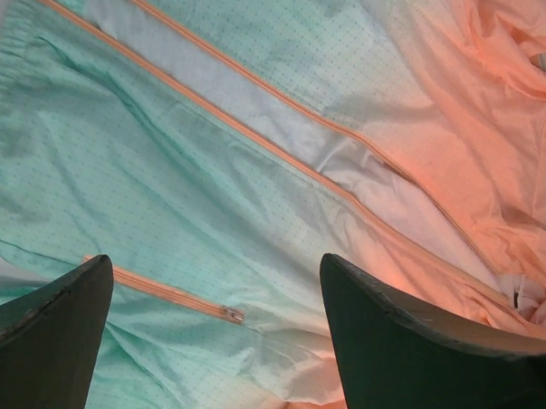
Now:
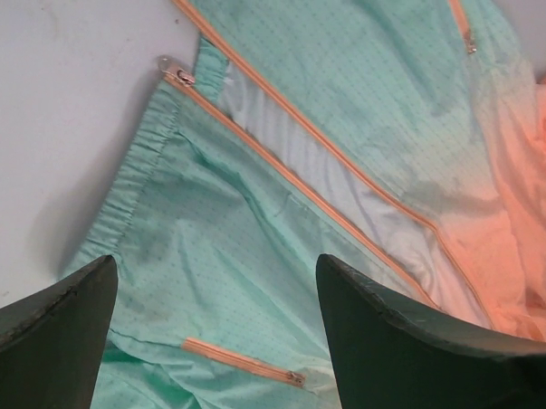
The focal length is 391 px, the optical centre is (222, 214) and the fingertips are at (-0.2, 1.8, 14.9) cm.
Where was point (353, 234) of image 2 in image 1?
[268, 148]
